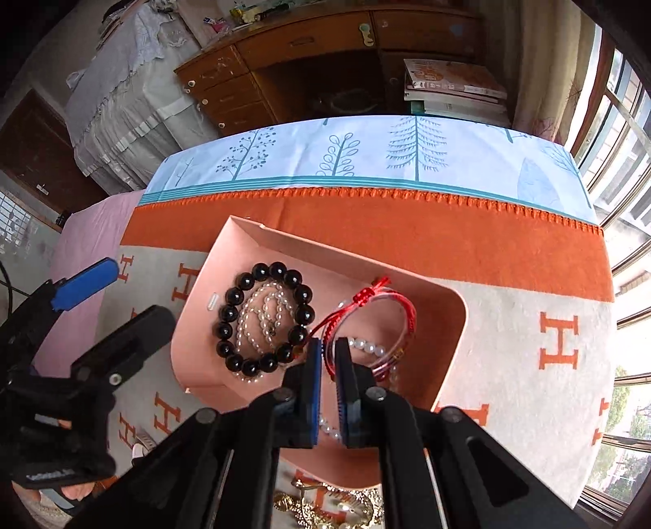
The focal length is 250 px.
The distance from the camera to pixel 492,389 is 13.1 cm.
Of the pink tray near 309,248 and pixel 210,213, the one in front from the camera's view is the pink tray near 309,248.
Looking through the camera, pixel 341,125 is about 25.2 cm away.
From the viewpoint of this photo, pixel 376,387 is 8.0 cm away.
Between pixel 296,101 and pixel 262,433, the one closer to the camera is pixel 262,433.
